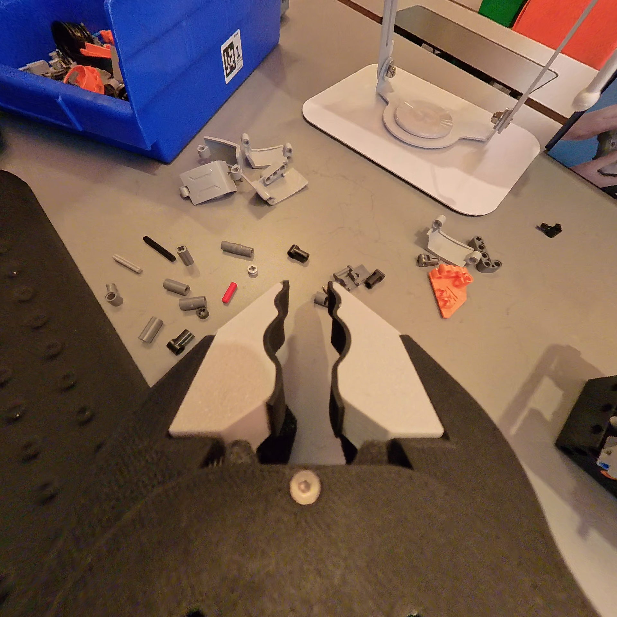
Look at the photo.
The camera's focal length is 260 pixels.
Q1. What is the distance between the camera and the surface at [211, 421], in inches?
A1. Close to 2.6 in.

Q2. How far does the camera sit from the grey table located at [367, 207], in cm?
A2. Depth: 23.1 cm.

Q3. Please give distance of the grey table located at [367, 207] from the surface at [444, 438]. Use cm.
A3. Looks like 20.9 cm.

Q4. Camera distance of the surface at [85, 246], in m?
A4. About 0.194 m from the camera.

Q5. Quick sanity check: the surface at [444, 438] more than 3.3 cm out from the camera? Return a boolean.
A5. True

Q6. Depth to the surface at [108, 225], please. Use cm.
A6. Its depth is about 20.4 cm.

